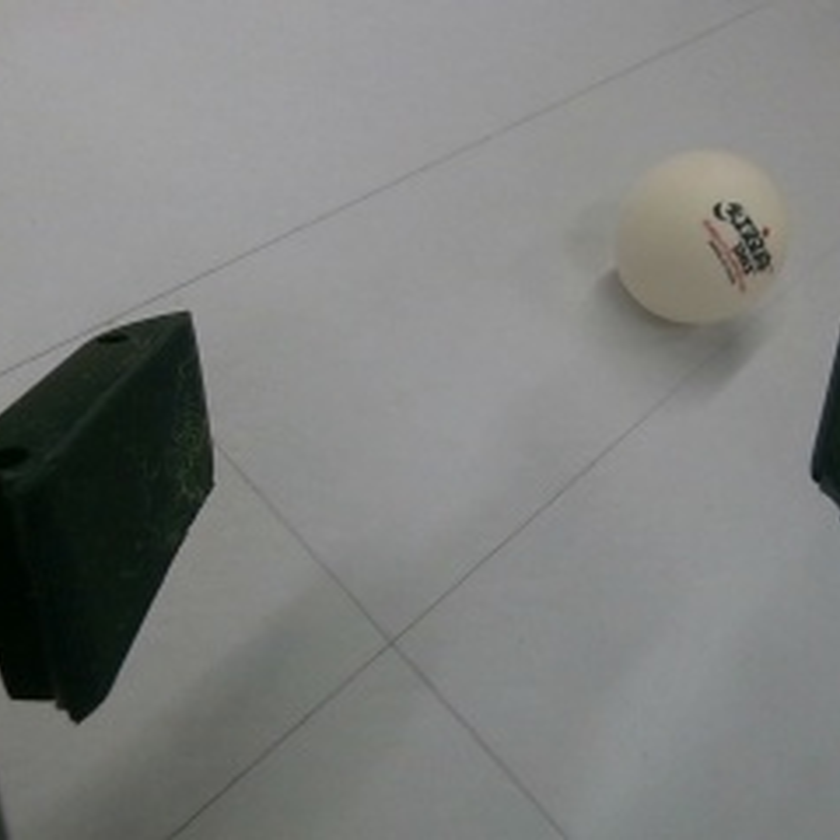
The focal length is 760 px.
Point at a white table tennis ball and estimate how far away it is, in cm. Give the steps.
Location: (705, 222)
Edges: (701, 152), (701, 323)
Size in pixels = 323 - 152 = 171 px
Actual size ≈ 3.8 cm
Distance = focal length · actual size / size in pixels = 760 · 3.8 / 171 = 16.9 cm
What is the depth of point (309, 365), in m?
0.16
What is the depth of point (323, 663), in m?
0.13
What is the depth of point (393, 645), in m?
0.13
